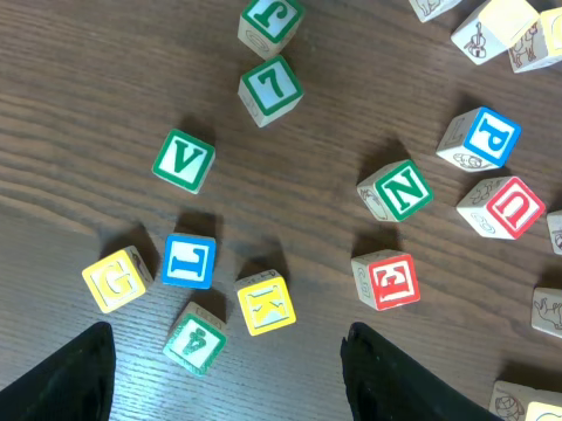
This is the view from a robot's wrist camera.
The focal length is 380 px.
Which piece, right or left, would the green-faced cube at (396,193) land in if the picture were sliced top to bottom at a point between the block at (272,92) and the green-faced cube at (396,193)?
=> Right
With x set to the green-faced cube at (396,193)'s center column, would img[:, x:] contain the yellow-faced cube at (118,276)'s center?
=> No
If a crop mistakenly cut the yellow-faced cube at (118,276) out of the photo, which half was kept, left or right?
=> Right
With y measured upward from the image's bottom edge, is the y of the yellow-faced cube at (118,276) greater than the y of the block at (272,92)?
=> No
